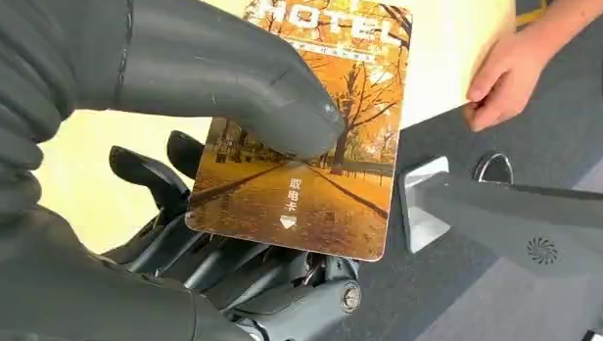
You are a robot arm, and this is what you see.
> What distance separates the autumn avenue seen at (348, 184) from the camera in centimetres? A rough figure will do.
12 centimetres
> Looking at this photo, what's the depth of the spot at (433, 324) in centimetres? A rough figure will do.
184 centimetres
> Is the spot at (343, 167) or the spot at (594, 335) the nearer one?
the spot at (343, 167)
> Find the distance between the spot at (342, 184) and the camera. I need it in centimetres. A rough figure will do.
12 centimetres
> From where this photo was taken, how far away is the spot at (286, 176) in centimetres? A rough figure will do.
12 centimetres
> Hey, which is nearer the camera, the spot at (565, 76) or the spot at (350, 145)?
the spot at (350, 145)
